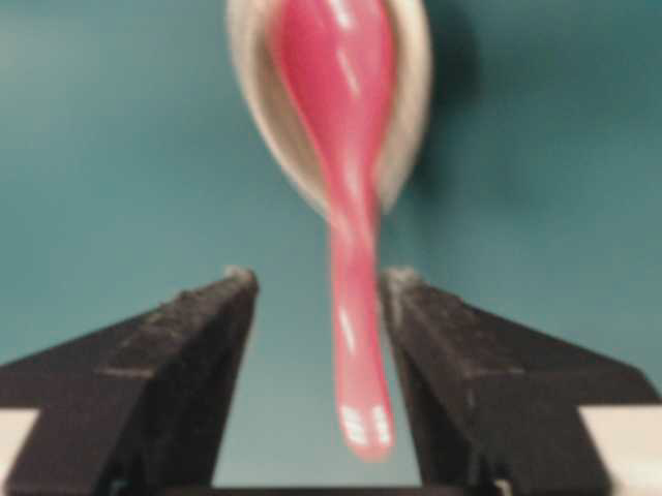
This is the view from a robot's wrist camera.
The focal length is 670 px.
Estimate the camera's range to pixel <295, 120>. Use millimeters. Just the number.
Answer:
244
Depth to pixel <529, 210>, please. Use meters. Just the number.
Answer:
0.236
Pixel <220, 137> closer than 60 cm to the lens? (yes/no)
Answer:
Yes.
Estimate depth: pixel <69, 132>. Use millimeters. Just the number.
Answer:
279
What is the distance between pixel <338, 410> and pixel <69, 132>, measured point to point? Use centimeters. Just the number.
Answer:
15.9
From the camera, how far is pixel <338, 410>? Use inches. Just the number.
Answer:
10.1
